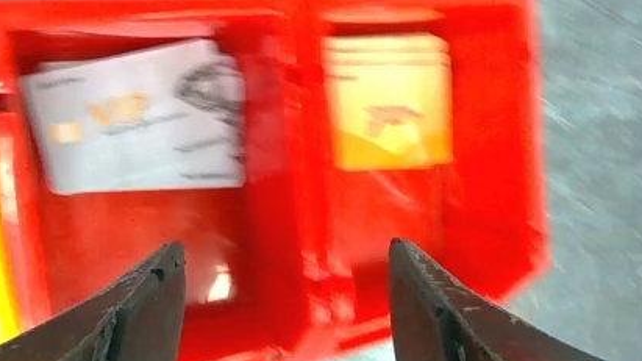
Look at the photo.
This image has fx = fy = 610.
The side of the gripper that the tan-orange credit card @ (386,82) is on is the right.
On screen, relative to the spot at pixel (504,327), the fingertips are higher.
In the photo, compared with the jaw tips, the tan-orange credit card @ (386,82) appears higher.
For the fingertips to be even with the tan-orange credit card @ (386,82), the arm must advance 16.8 centimeters.
